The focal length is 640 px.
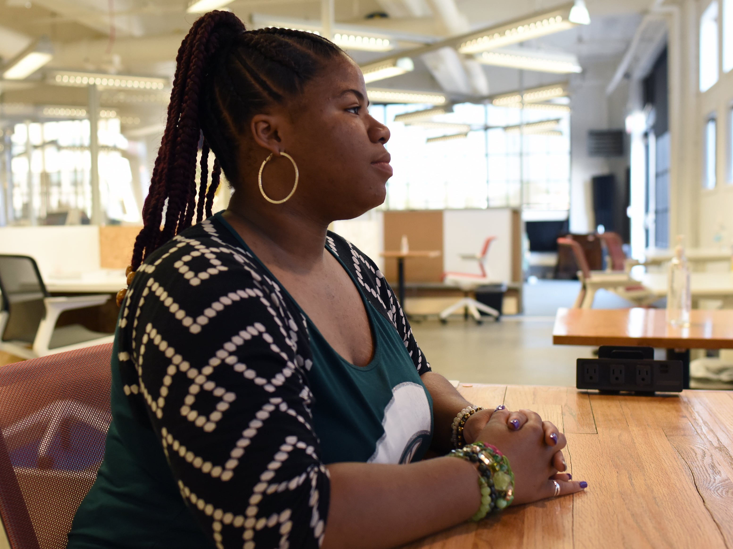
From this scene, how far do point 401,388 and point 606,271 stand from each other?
21.2ft

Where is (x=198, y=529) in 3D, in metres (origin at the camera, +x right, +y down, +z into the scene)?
(-0.20, 0.30, 0.75)

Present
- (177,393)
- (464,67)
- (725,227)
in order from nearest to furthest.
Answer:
(177,393), (725,227), (464,67)

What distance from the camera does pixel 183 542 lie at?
2.47 feet

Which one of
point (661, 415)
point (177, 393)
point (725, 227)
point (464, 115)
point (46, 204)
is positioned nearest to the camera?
point (177, 393)

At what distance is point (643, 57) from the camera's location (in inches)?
453

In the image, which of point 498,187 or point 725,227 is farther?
point 498,187

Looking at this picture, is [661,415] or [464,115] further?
[464,115]

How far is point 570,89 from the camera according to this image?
1418cm

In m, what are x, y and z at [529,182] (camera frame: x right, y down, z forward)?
(3.63, -2.05, 14.41)

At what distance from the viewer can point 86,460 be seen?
3.16 feet

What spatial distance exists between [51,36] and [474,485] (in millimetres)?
9850

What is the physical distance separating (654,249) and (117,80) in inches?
244

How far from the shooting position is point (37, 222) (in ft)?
15.9

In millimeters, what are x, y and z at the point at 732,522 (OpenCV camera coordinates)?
(425, 289, 755)

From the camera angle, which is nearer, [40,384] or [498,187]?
[40,384]

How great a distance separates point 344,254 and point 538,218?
46.0 feet

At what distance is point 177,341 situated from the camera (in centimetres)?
64

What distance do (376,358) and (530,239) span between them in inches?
546

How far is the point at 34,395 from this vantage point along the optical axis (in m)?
0.88

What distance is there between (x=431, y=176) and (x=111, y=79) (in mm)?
8810

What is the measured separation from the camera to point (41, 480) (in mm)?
861

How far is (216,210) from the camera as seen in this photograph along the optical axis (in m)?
4.97
